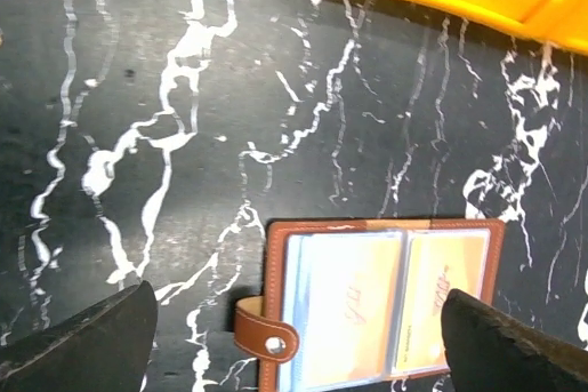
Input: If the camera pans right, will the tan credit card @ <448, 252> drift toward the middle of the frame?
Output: Yes
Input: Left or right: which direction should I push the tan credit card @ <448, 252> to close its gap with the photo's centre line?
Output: Left
